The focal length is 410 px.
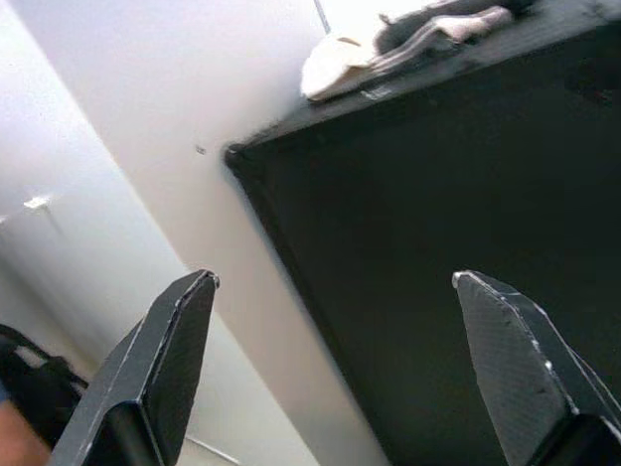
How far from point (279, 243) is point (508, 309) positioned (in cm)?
49.9

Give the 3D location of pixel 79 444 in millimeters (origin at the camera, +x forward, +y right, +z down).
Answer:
(61, -35, 32)

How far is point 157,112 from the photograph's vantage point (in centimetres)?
46.2

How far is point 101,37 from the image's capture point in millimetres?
413

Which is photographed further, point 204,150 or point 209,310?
point 204,150

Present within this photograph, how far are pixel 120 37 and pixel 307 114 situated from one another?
0.731 ft

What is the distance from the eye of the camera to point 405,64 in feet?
1.560

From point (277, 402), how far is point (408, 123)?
43.7 cm

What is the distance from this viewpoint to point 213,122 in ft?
1.676

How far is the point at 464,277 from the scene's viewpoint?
4.17 inches

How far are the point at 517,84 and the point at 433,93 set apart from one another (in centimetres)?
6.8

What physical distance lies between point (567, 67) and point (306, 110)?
1.091 ft

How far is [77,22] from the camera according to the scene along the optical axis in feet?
1.297

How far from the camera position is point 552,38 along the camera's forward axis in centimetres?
28.6

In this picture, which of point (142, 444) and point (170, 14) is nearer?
point (142, 444)

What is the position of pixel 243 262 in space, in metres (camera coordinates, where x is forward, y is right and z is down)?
(0.547, -0.089, 0.040)

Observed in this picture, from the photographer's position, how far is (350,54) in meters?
0.567

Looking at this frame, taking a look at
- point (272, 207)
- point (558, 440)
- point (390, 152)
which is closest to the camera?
point (558, 440)

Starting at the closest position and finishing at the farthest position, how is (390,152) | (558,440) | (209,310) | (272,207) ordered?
(558,440) < (209,310) < (390,152) < (272,207)

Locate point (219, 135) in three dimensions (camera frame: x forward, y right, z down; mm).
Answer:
(516, -116, -124)

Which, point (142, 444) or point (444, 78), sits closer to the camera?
point (142, 444)

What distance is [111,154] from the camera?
42.8cm

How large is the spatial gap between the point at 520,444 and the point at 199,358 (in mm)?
69
